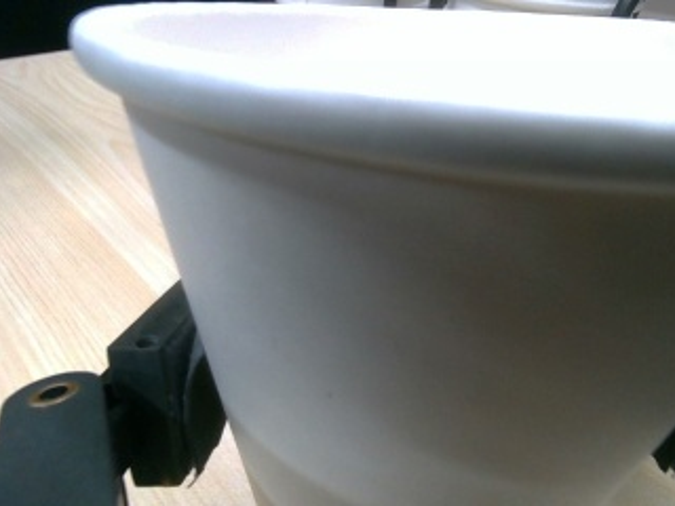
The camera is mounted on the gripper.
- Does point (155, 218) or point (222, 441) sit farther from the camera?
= point (155, 218)
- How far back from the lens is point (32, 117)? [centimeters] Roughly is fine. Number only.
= 39
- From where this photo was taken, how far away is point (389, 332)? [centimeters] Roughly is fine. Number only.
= 4
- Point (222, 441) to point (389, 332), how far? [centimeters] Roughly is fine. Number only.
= 14
